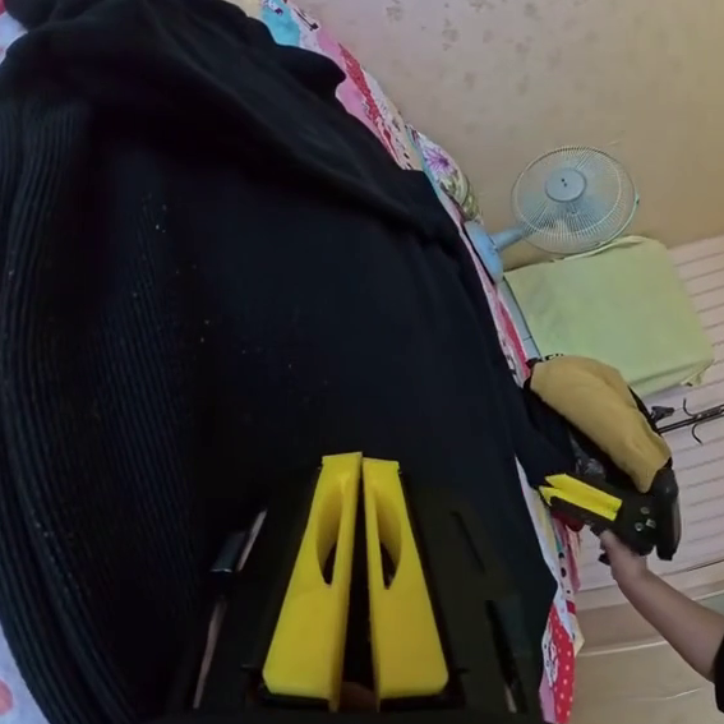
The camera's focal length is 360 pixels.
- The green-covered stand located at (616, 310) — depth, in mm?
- about 1987 mm
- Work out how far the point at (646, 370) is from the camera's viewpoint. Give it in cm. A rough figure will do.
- about 183 cm
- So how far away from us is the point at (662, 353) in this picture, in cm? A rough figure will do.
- about 181 cm
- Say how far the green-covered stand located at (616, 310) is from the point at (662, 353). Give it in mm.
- about 387 mm
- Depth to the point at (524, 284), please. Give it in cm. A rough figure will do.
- about 225 cm
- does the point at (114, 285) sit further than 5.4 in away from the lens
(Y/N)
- N
